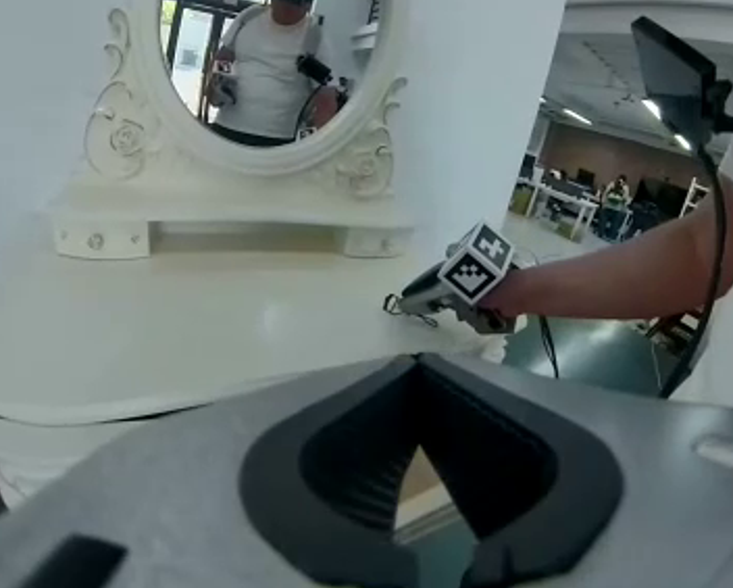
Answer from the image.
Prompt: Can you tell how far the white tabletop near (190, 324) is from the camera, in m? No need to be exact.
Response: 0.44 m

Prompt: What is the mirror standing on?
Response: The mirror is standing on the pale dressing table.

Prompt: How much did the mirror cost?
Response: I can't tell the mirror's price from the photo.

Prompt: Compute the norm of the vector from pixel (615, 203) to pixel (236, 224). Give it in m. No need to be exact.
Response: 5.42 m

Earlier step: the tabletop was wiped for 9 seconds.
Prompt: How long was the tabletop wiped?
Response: The tabletop was wiped for 9 seconds.

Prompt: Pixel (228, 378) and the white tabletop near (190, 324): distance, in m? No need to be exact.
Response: 0.11 m

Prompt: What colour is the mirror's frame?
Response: The mirror's frame is cream white.

